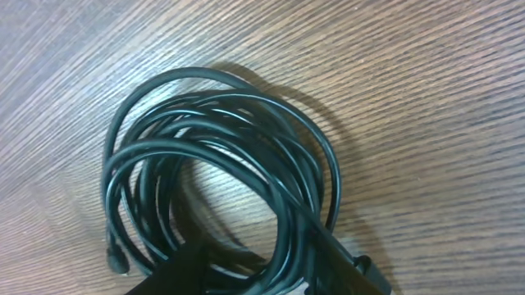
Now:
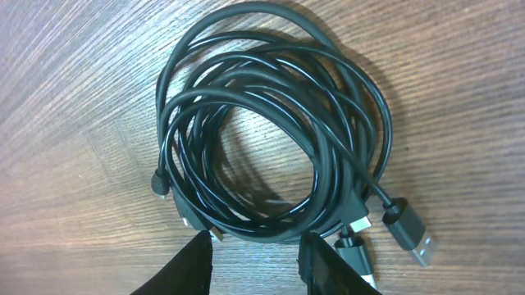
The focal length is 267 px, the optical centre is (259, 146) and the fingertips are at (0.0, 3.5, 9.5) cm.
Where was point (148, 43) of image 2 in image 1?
[88, 97]
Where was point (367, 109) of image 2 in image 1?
[310, 149]
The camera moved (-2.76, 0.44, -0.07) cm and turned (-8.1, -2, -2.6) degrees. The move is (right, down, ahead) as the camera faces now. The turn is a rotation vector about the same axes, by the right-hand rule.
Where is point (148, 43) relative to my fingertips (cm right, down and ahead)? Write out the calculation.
Same point in image 1: (88, 97)
Lens distortion: small
Corrected for the turn = (88, 97) rotated by (8.1, 2, 2.6) degrees = (98, 50)
Shift in x = 98 - 148 = -50 px
Pixels from centre = 98 - 259 = -161 px
Depth = (focal length * move right - pixels from centre * move ahead) / shift = (267 * (-2.76) - (-161) * (-0.07)) / (-50) = (-736.92 - 11.27) / (-50) = -748.19 / (-50) = 15.0 cm
Right of the camera = (x - centre x) * depth / focal length = (148 - 259) * 15.0 / 267 = -6.2 cm
Down from the camera = (y - centre y) * depth / focal length = (43 - 146) * 15.0 / 267 = -5.8 cm
Offset = (right, down, depth) - fingertips = (-6.2, -5.8, 15.0) - (0.0, 3.5, 9.5) = (-6.2, -9.3, 5.5) cm
Between the fingers? no
